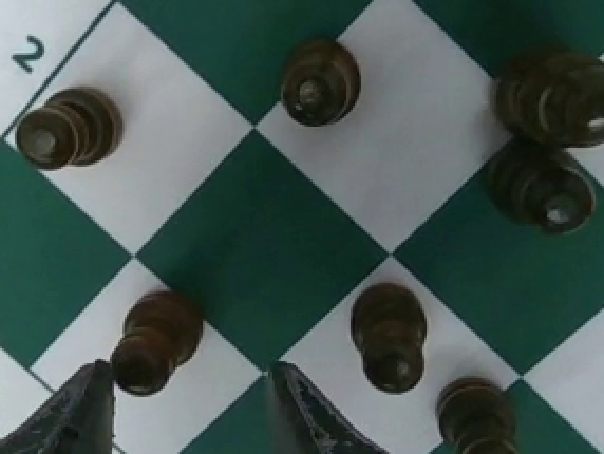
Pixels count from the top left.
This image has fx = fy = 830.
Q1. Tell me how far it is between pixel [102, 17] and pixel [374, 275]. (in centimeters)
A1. Just about 7.4 centimeters.

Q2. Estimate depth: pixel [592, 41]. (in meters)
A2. It's roughly 0.157 meters from the lens.

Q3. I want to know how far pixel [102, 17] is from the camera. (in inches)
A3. Approximately 6.3 inches.

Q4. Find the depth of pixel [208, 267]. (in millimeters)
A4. Looks like 171 millimeters.

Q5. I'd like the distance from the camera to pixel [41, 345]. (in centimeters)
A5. About 17.7 centimeters.

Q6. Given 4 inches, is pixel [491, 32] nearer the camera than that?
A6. nope

